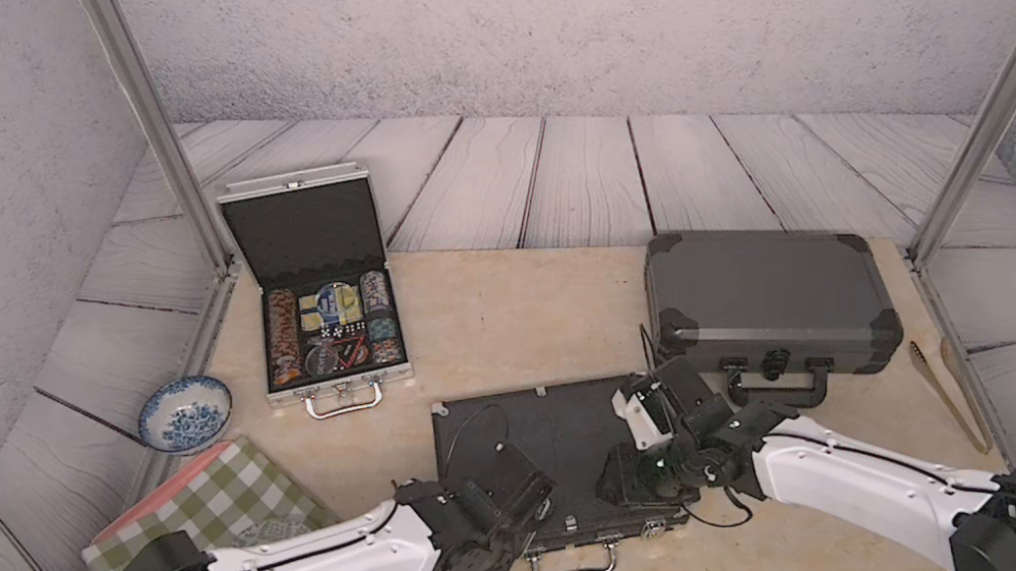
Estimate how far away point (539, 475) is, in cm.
68.7
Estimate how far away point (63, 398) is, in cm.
86.1
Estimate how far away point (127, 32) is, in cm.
96.3
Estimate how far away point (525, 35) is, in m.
0.98
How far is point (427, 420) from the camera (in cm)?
97.3
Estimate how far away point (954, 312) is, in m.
1.20
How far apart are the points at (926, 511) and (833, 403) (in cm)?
56.0
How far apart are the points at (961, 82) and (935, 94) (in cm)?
3.4
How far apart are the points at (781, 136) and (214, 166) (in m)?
0.86
